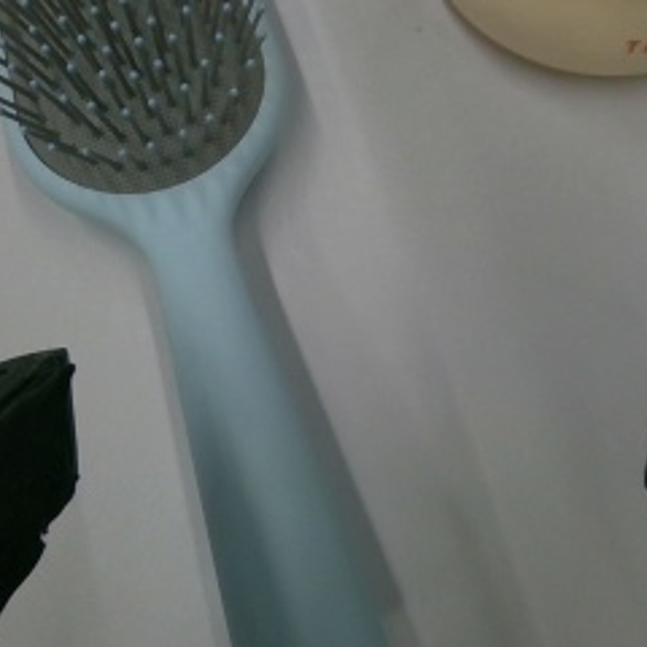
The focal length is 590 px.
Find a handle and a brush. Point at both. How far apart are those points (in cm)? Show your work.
Handle: pixel (292, 580), depth ≈ 11.0 cm
Brush: pixel (141, 84), depth ≈ 13.5 cm
Offset across the image ≈ 10.9 cm
Depth offset = 13.5 − 11.0 = 2.5 cm
Straight-line distance = √(offset across the image² + depth offset²) = √(10.9² + 2.5²) = 11.2 cm
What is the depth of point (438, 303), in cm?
14.9
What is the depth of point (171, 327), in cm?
13.4
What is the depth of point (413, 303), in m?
0.149
